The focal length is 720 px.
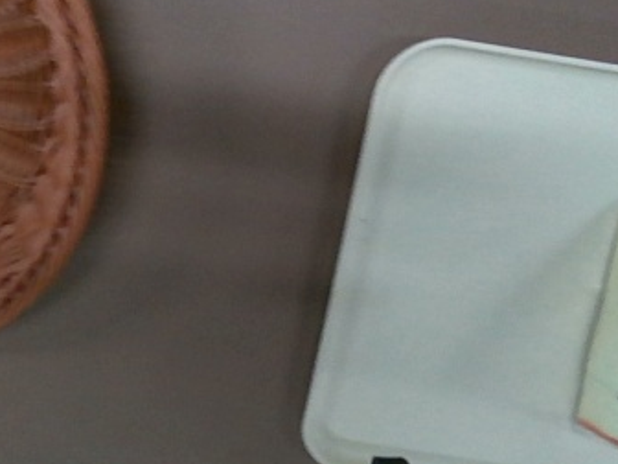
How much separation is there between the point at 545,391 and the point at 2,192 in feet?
1.100

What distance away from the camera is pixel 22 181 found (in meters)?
0.374

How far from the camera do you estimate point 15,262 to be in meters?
0.364

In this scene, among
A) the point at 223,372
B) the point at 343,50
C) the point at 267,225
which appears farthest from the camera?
the point at 223,372

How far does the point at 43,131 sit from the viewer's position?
366mm

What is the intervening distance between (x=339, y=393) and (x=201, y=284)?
10.8 centimetres

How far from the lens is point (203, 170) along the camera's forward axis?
0.391 meters

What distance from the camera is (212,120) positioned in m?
0.381

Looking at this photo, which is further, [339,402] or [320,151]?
[339,402]

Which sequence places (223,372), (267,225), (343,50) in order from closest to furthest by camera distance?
(343,50), (267,225), (223,372)

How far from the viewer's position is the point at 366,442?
45.3cm

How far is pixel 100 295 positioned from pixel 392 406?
19.0cm

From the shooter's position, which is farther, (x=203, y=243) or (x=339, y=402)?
(x=339, y=402)

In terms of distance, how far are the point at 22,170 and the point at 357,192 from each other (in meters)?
0.183

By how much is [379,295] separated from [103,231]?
0.163 m

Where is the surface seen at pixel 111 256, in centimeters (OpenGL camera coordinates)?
(-11.6, -1.5, -40.7)

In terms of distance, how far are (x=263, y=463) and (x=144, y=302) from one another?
0.133 meters

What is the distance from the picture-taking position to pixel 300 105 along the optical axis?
1.248ft

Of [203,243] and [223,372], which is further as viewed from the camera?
[223,372]

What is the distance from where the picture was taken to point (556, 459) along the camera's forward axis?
0.459m

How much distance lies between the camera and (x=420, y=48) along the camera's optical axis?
36.9 cm

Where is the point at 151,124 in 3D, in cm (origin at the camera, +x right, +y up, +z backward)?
(-8.6, 5.8, -38.0)

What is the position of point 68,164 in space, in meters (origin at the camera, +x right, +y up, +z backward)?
(-0.117, 0.033, -0.336)
